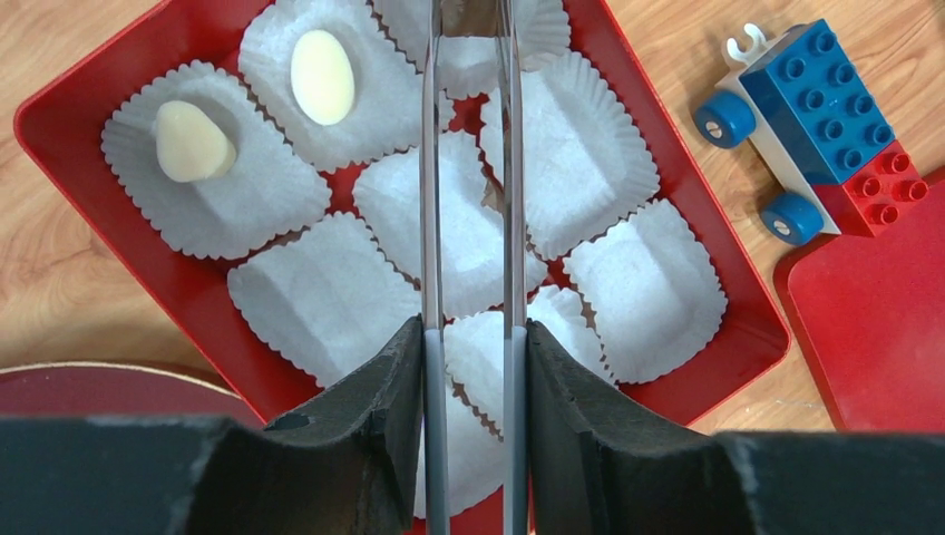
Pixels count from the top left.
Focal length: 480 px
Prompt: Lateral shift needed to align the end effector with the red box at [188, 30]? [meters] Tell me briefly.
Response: For the red box at [188, 30]: 0.112 m to the left.

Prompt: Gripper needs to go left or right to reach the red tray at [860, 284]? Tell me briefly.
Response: Right, no doubt.

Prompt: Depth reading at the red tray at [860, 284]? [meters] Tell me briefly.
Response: Somewhere near 0.270 m.

